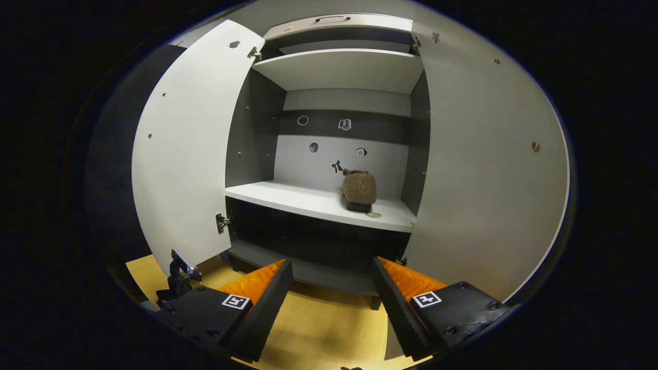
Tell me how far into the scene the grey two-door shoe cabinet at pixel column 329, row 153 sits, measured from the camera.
57.6 centimetres
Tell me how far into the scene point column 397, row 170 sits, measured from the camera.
52.9 centimetres
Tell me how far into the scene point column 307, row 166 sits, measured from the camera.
60.4 centimetres
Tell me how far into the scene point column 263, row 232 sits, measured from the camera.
54.1 centimetres
